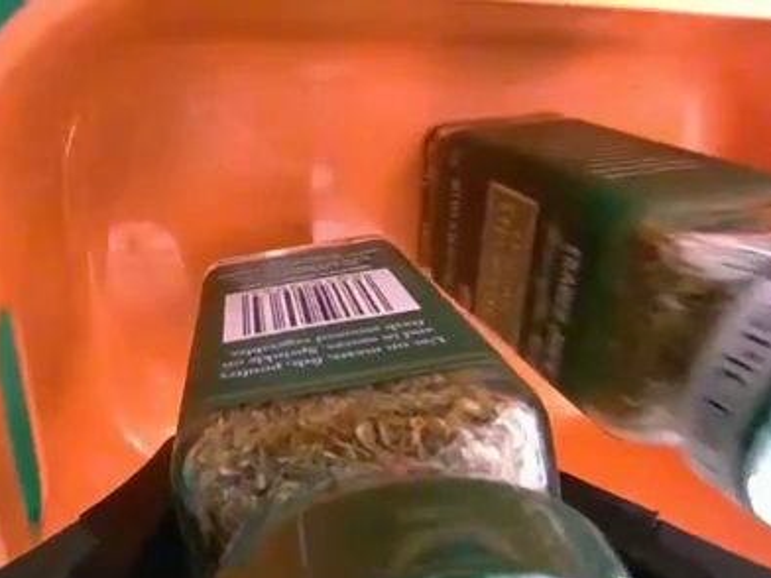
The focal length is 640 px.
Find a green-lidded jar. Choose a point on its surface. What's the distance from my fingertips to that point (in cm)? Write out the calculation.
Where the fingertips would meet: at (352, 465), depth ≈ 10.9 cm
Green-lidded jar: at (638, 254), depth ≈ 10.8 cm
Forward = object depth − fingertip depth = 10.8 − 10.9 = -0.1 cm
Right of the fingertips ≈ 4.9 cm
Down from the fingertips ≈ -3.6 cm
Total distance = √(forward² + right² + down²) = √((-0.1)² + 4.9² + (-3.6)²) = 6.1 cm
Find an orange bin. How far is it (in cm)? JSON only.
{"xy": [177, 134], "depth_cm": 15.5}
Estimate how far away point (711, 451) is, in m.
0.10
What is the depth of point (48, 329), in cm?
16.4
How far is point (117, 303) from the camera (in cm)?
16.8
